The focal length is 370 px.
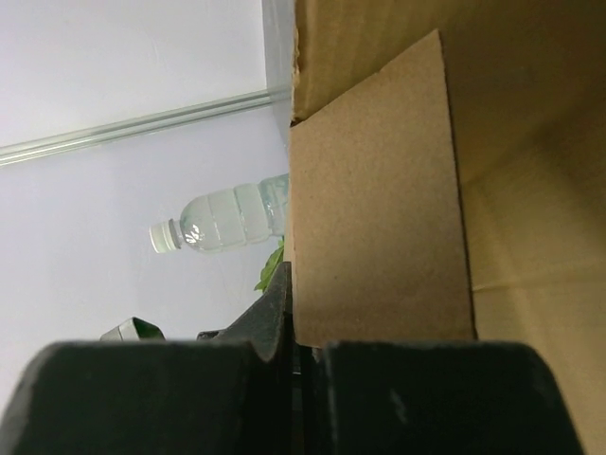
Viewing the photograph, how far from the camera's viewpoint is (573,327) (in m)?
0.138

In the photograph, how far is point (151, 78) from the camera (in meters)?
0.752

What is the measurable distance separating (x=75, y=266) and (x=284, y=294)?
84.6 cm

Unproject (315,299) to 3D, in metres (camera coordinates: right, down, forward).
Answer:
(0.003, 0.016, 0.083)

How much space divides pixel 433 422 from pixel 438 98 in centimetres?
5.8

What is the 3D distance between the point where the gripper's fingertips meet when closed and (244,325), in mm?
63

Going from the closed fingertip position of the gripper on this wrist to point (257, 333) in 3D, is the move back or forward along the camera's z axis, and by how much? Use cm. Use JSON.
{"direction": "back", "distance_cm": 6.6}

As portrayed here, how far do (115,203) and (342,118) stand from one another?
2.832ft

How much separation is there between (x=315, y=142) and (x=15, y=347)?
0.930 metres

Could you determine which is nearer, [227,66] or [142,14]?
[142,14]

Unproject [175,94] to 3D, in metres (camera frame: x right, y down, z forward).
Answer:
(-0.280, -0.298, 0.820)

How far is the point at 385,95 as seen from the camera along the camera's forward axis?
0.256ft

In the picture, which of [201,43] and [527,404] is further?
[201,43]

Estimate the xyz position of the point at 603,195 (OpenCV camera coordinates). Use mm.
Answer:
(96, -10, 117)

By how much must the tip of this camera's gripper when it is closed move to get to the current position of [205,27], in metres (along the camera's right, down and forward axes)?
(-0.170, -0.380, 0.512)

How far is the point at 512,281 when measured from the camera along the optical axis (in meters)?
0.170

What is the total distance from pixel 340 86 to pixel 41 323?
2.990ft

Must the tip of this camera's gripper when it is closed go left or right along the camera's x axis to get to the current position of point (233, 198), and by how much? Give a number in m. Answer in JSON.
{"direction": "left", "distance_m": 0.064}

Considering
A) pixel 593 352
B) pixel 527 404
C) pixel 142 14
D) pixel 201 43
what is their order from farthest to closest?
pixel 201 43 > pixel 142 14 > pixel 593 352 > pixel 527 404

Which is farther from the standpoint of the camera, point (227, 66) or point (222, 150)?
point (222, 150)

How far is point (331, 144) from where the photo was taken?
89 millimetres

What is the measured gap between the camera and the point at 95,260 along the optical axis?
80.4cm

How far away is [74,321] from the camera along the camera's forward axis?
0.773 metres

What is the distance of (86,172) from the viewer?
84.8 cm

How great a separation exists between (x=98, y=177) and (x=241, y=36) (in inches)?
17.93

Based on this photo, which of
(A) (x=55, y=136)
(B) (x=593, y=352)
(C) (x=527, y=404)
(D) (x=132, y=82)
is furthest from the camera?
(A) (x=55, y=136)

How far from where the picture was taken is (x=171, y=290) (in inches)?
31.34
